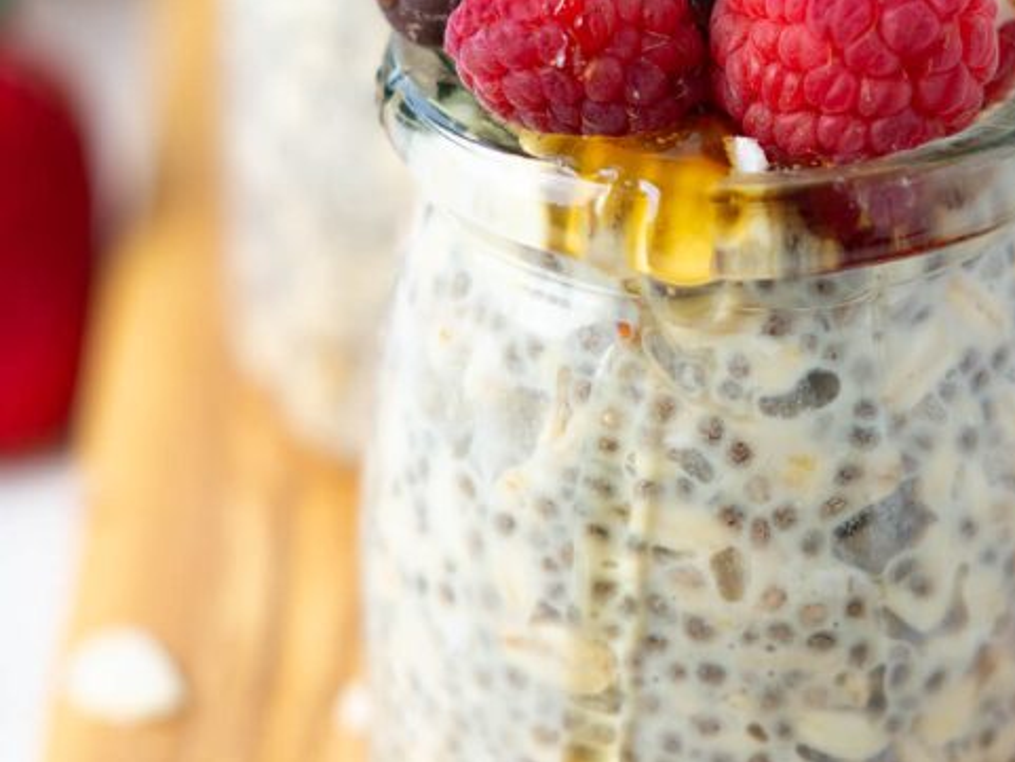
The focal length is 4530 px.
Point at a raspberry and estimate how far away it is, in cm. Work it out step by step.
Location: (847, 41)
Edges: (714, 24), (997, 58)
Size in the image = sqrt((997 - 714)^2 + (58 - 24)^2) = 285 px
Real size: about 2.3 cm
Distance = focal length * real size / size in the image = 4530 * 2.3 / 285 = 36.6 cm
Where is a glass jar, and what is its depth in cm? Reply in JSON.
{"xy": [745, 568], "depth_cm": 38.2}
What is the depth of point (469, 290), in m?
0.391
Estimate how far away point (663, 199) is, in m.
0.369
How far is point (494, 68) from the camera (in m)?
0.371
